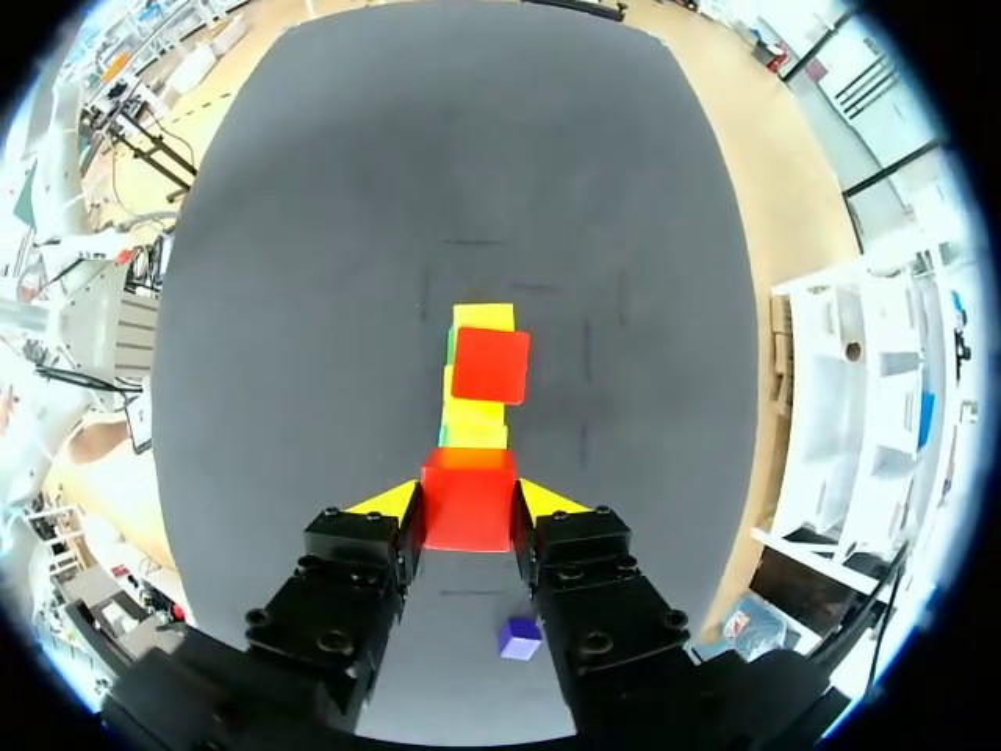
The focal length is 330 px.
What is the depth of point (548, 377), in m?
0.252
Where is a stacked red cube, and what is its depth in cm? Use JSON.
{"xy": [490, 362], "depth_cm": 13.2}
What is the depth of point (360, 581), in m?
0.061
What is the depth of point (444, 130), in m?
0.261
